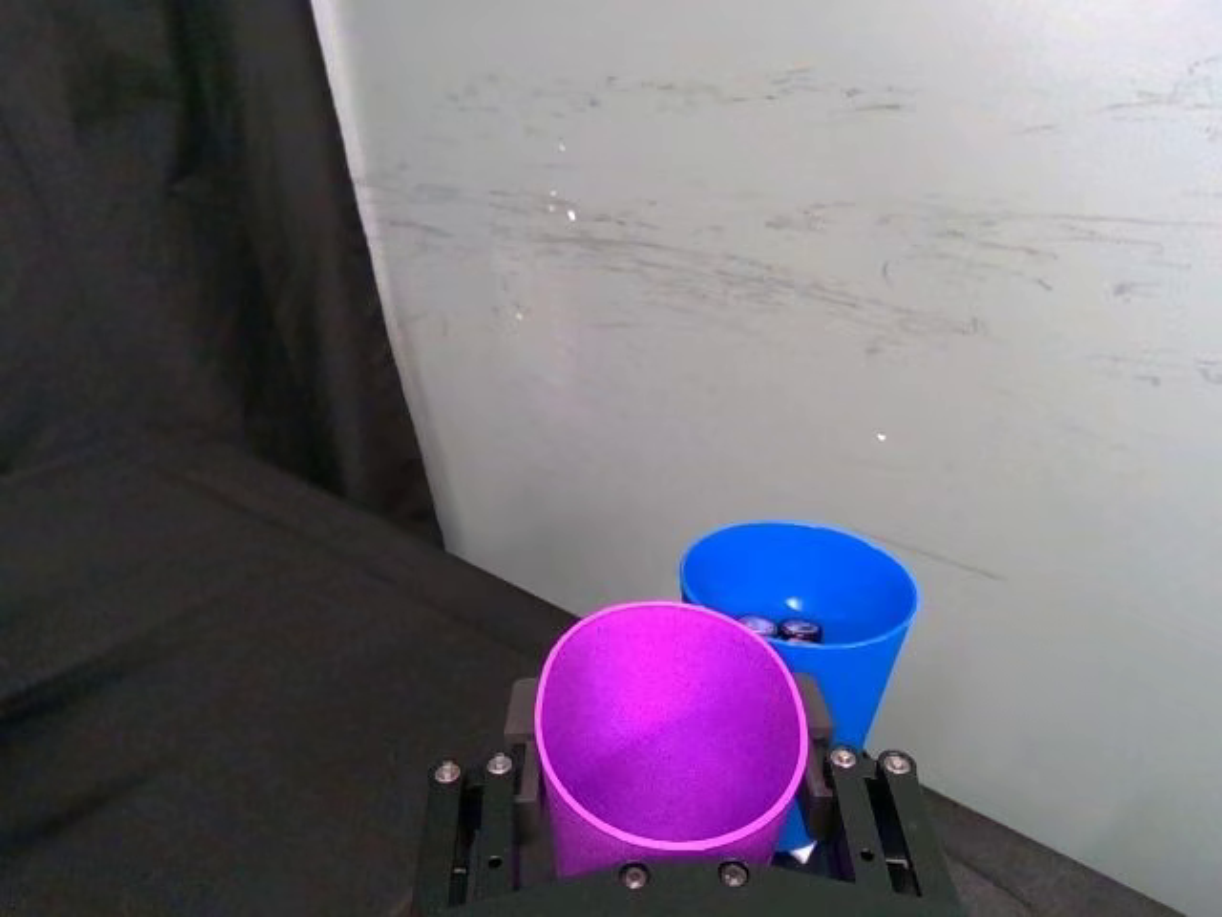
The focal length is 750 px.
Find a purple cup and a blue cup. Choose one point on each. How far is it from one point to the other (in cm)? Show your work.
Purple cup: at (669, 711), depth ≈ 17.0 cm
Blue cup: at (778, 572), depth ≈ 23.2 cm
Offset in the image plane ≈ 4.4 cm
Depth offset = 23.2 − 17.0 = 6.2 cm
Straight-line distance = √(offset in the image plane² + depth offset²) = √(4.4² + 6.2²) = 7.6 cm
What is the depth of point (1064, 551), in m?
0.526
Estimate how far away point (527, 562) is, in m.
0.976
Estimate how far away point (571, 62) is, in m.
0.640
